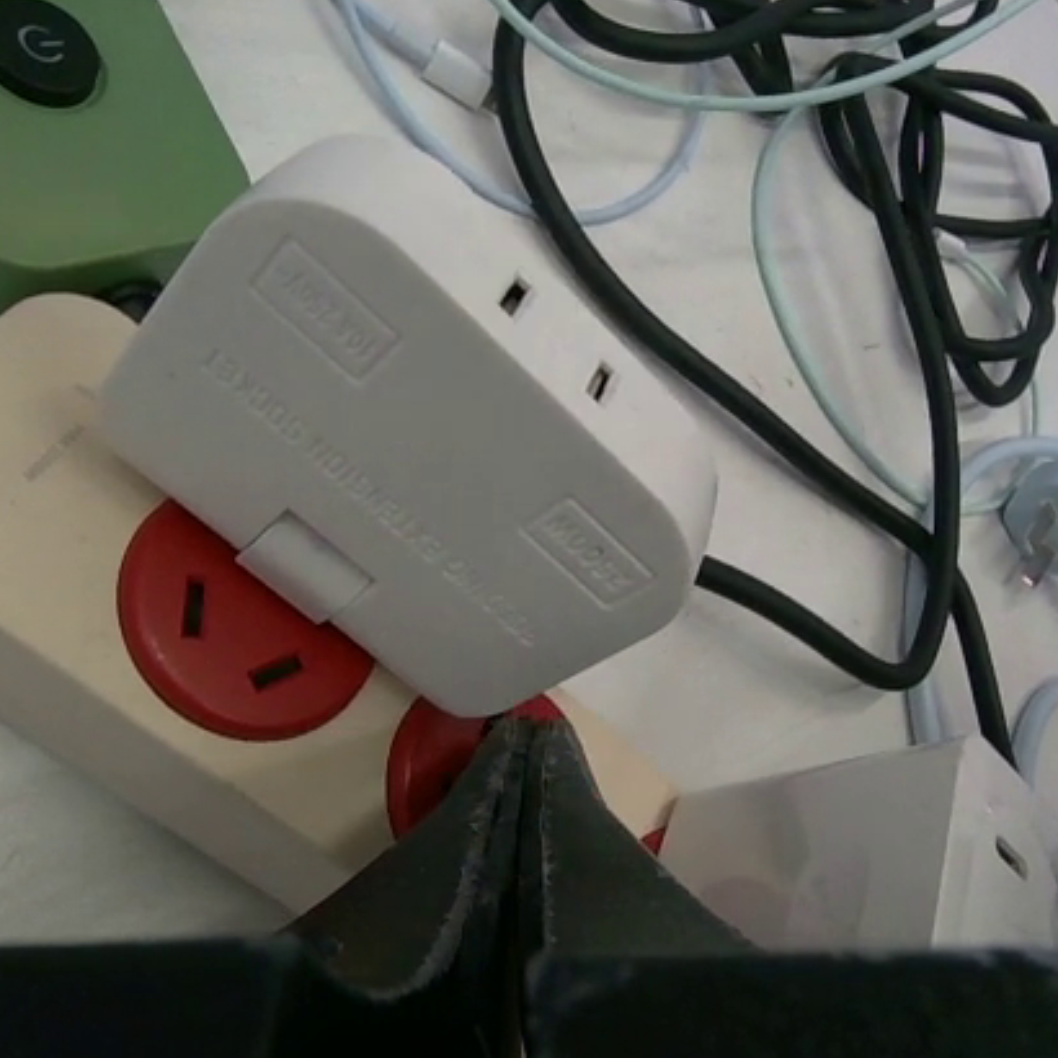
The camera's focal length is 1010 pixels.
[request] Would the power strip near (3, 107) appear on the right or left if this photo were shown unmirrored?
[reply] left
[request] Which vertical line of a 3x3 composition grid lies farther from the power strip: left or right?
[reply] right
